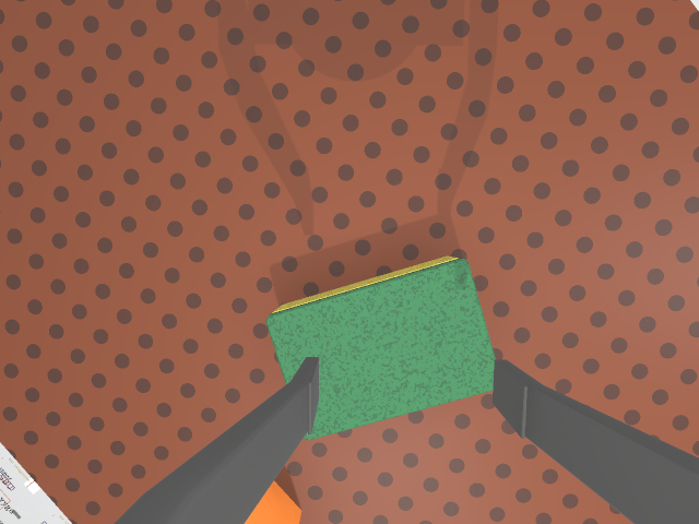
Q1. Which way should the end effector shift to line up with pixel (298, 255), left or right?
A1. Left.

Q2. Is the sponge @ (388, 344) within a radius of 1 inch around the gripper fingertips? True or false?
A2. False.

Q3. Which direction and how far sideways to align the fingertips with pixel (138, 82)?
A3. Left 5.9 inches.

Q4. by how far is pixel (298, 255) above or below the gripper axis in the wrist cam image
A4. Up 1.7 inches.

